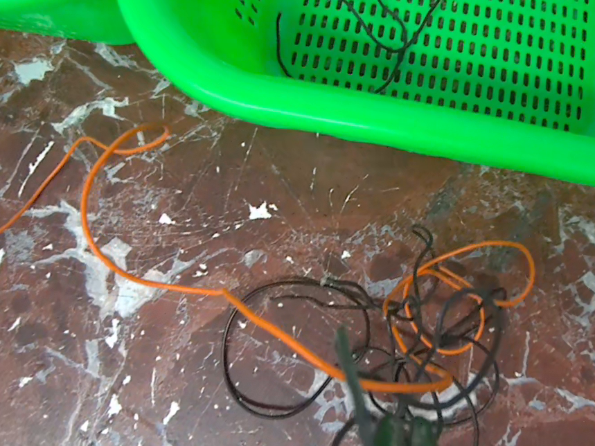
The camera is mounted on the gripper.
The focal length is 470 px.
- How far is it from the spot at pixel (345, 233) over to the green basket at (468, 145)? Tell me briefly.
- About 11.3 cm.
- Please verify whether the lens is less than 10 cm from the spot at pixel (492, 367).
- nope
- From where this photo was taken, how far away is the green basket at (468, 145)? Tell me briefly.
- Depth: 15.0 cm.
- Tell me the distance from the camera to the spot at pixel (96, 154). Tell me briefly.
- That's 28.8 cm.
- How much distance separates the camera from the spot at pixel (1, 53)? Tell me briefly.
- Estimated at 30.8 cm.
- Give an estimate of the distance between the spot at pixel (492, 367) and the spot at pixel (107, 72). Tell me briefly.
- Somewhere around 26.4 cm.
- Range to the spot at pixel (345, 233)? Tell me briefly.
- About 25.4 cm from the camera.
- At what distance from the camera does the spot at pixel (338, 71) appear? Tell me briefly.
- I'd say 25.8 cm.
